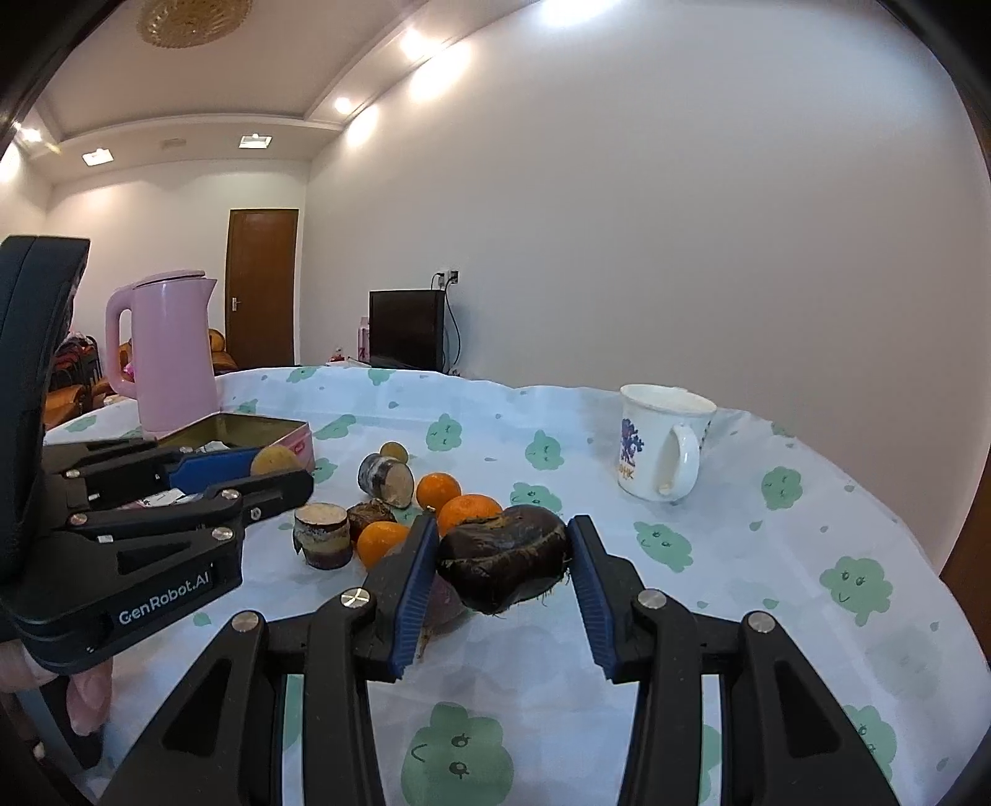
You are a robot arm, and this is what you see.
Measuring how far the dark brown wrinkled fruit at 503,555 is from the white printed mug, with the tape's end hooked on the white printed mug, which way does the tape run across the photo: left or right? left
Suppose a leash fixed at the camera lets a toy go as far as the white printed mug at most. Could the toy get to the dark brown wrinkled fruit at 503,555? yes
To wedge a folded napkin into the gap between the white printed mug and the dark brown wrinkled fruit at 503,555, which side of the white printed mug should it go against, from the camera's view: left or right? left
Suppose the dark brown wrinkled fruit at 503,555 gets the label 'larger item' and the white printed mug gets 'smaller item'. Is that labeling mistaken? yes
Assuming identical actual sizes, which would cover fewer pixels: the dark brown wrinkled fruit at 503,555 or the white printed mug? the white printed mug
